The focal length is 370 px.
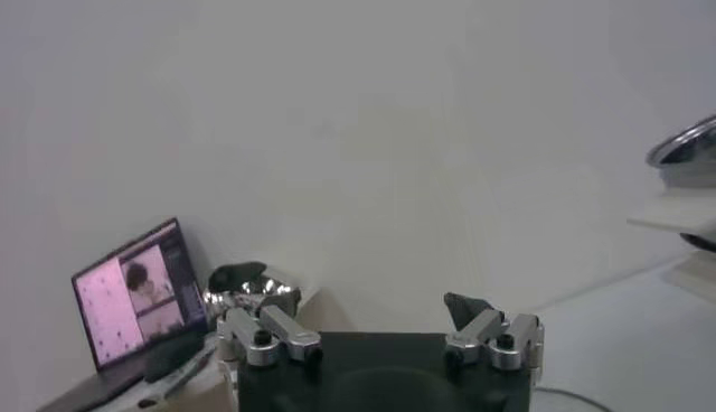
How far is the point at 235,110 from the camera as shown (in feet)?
2.546

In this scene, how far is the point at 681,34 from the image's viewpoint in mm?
557

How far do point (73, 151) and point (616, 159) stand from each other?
46.79 inches

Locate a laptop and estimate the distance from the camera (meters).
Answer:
(130, 293), 0.889 meters

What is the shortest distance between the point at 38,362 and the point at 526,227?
1343mm

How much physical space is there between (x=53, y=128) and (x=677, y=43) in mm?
1322

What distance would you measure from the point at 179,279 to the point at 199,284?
4.7 cm

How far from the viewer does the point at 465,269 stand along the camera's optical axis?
678 mm

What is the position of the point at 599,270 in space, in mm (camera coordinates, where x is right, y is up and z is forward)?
(404, -105, 615)

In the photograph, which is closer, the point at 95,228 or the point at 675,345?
the point at 675,345

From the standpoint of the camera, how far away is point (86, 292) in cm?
95.1

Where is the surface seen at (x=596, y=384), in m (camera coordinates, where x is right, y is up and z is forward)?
(0.272, -0.203, 0.418)

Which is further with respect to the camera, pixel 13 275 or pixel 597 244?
pixel 13 275

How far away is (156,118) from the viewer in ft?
2.743

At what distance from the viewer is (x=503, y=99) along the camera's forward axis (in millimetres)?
629

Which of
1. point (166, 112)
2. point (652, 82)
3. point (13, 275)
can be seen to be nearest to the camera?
point (652, 82)

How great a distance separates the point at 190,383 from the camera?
0.428m

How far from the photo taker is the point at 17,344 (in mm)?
1061
